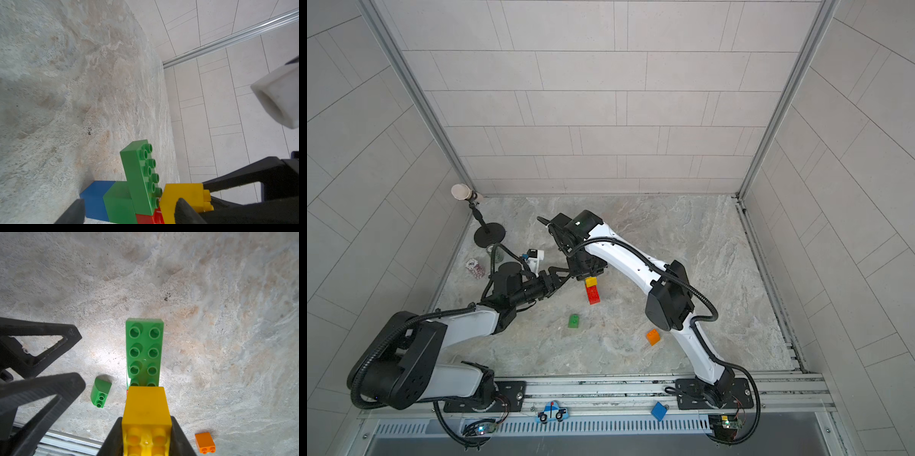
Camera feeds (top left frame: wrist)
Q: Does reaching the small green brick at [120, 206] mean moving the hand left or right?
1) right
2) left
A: 2
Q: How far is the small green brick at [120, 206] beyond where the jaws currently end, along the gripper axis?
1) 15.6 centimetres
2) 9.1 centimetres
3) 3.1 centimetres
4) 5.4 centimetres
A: 3
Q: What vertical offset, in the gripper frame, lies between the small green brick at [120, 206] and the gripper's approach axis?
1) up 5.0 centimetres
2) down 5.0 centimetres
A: 2
